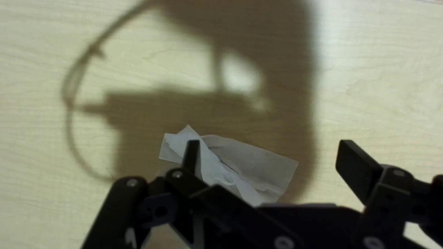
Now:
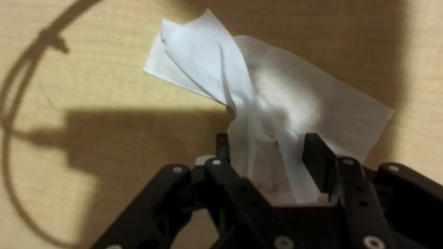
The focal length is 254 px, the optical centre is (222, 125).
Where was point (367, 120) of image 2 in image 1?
[284, 169]
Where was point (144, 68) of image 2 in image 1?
[158, 156]
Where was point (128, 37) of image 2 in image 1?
[151, 140]
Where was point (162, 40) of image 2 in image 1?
[166, 142]
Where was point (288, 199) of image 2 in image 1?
hidden
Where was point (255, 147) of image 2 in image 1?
hidden
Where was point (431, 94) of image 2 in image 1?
[318, 152]
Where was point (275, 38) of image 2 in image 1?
[228, 133]
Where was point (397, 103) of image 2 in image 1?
[300, 159]
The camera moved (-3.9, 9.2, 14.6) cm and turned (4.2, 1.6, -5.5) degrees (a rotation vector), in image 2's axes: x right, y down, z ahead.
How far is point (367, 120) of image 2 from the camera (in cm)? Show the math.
In image 1: (284, 169)
Lens distortion: small
Corrected for the turn = (284, 169) rotated by (-4.2, -1.6, 5.5) degrees = (272, 194)
Shift in x = 272 - 367 = -95 px
Pixels from centre = 272 - 222 = 50 px
Depth = (focal length × move right - pixels from centre × move ahead) / shift = (254 × (-3.9) - 50 × 14.6) / (-95) = (-990.6 - 730) / (-95) = -1720.6 / (-95) = 18.1 cm
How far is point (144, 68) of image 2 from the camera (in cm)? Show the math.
In image 1: (158, 156)
Lens distortion: small
Corrected for the turn = (158, 156) rotated by (-4.2, -1.6, 5.5) degrees = (146, 169)
Shift in y = 169 - 68 = 101 px
Pixels from centre = 169 - 125 = 44 px
Depth = (focal length × move down - pixels from centre × move ahead) / shift = (254 × 9.2 - 44 × 14.6) / 101 = (2336.8 - 642.4) / 101 = 1694.4 / 101 = 16.8 cm
